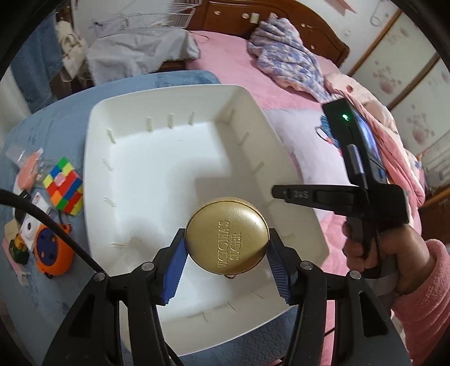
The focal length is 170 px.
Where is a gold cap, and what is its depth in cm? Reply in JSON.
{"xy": [227, 233], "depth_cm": 10.4}
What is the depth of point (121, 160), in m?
0.24
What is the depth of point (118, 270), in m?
0.16
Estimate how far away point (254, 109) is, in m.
0.25
